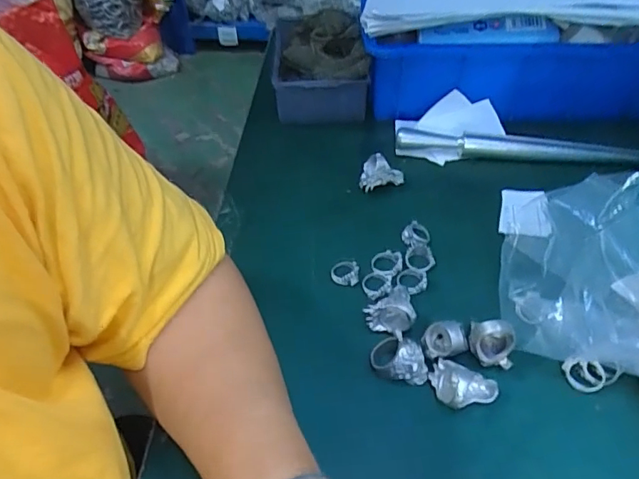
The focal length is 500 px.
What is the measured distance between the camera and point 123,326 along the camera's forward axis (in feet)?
0.764

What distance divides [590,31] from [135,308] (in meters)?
0.436

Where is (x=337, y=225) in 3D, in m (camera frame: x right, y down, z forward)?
(0.015, -0.012, 0.429)

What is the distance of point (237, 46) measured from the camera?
2.723m

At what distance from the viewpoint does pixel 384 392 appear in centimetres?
32.7

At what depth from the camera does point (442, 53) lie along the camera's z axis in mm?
464

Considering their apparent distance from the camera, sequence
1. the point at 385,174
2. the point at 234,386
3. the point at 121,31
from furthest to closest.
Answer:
1. the point at 121,31
2. the point at 385,174
3. the point at 234,386

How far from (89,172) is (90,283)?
0.045 m

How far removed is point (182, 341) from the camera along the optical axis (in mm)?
268

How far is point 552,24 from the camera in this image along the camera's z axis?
1.444ft

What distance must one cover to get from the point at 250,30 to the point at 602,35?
2357mm

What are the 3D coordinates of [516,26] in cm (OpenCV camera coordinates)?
(16.8, -18.3, 43.7)

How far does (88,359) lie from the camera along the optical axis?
0.257 metres

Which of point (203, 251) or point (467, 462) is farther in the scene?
point (467, 462)

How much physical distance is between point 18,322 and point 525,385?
294 millimetres

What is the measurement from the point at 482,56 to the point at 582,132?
14.1 cm

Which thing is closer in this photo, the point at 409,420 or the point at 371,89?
the point at 409,420

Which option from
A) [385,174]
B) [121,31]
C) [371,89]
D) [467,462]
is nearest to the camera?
[467,462]

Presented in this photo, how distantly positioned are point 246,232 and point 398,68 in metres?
0.211

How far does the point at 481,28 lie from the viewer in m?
0.449

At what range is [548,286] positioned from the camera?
1.115ft

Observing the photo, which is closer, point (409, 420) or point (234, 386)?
point (234, 386)

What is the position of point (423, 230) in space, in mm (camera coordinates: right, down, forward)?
(85, -7, 414)
